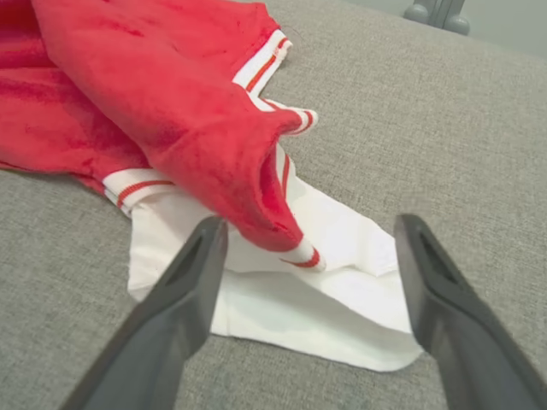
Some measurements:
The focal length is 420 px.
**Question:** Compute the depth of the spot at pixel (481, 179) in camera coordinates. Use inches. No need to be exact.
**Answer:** The spot at pixel (481, 179) sits about 9 inches away.

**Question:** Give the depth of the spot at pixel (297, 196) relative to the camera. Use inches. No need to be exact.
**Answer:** Close to 7 inches.

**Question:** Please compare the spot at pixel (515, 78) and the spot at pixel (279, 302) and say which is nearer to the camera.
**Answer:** The closer one is the spot at pixel (279, 302).

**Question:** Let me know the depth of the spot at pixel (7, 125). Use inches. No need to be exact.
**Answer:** 8 inches from the camera.

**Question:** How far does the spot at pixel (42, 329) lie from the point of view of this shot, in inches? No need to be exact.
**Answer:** 6 inches or so.

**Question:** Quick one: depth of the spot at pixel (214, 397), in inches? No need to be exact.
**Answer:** I'd say 6 inches.

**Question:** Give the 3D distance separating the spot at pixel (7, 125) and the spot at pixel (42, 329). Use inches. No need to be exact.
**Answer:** Somewhere around 4 inches.

